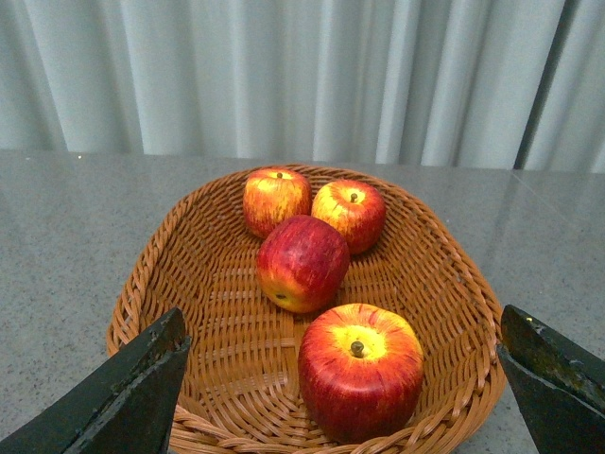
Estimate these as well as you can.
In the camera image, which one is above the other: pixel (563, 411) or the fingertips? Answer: the fingertips
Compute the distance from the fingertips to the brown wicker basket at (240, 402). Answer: about 15.9 cm
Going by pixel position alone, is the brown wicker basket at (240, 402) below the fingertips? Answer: yes
